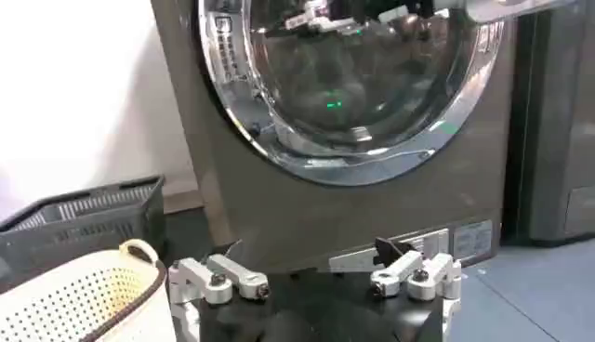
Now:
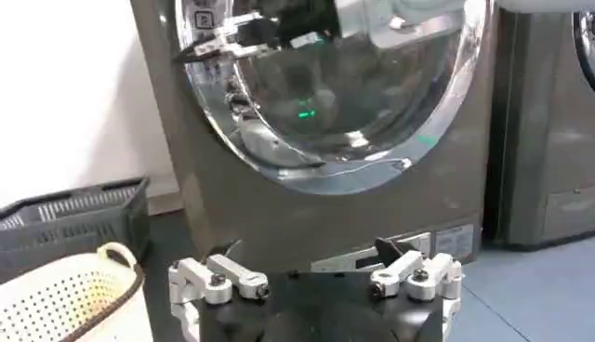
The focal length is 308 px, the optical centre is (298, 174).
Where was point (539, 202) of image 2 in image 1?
[561, 197]
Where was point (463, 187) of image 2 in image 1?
[482, 182]
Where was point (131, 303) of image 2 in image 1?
[154, 298]
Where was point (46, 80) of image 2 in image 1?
[64, 82]
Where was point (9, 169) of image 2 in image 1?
[30, 169]
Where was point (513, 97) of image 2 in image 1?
[534, 90]
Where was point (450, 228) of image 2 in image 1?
[469, 223]
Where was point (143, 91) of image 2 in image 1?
[157, 91]
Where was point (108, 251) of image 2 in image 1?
[130, 247]
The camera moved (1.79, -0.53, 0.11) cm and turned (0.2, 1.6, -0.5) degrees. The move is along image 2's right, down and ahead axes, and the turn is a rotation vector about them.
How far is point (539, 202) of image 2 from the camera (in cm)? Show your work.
Match in image 1: (561, 197)
Lens distortion: small
Corrected for the turn = (561, 197) rotated by (-0.2, -1.6, 0.5) degrees = (546, 200)
Shift in x = 546 - 539 = 7 px, too small to triangulate
Estimated depth ≈ 70.6 cm
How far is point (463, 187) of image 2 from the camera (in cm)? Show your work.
Match in image 1: (482, 182)
Lens distortion: small
Corrected for the turn = (482, 182) rotated by (-0.2, -1.6, 0.5) degrees = (470, 184)
Shift in x = 470 - 463 = 7 px, too small to triangulate
Estimated depth ≈ 68.1 cm
